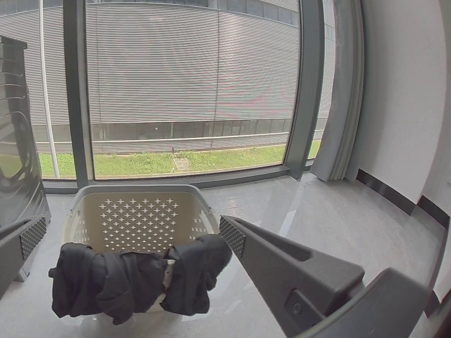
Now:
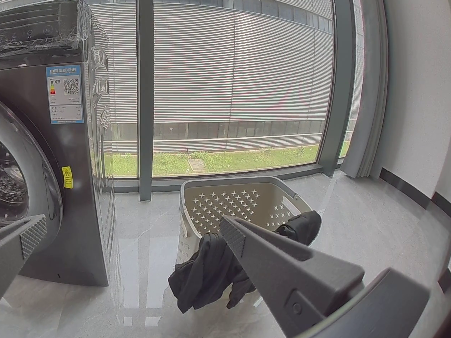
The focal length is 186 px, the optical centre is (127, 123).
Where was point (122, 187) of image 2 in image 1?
[66, 189]
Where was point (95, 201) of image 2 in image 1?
out of view
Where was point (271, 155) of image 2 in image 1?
[228, 157]
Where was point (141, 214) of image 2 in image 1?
hidden
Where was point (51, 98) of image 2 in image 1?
out of view
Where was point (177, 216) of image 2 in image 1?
hidden
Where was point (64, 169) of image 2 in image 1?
out of view
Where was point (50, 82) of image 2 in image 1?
out of view
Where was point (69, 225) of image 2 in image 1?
out of view
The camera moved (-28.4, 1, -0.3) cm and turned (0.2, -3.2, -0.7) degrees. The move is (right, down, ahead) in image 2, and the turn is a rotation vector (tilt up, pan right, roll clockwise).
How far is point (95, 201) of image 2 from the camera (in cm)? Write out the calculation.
In image 1: out of view, so can't triangulate
Estimated depth ≈ 40.5 cm
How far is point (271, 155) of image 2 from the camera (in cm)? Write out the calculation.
In image 1: (228, 157)
Lens distortion: too large to triangulate
Estimated depth ≈ 110.1 cm
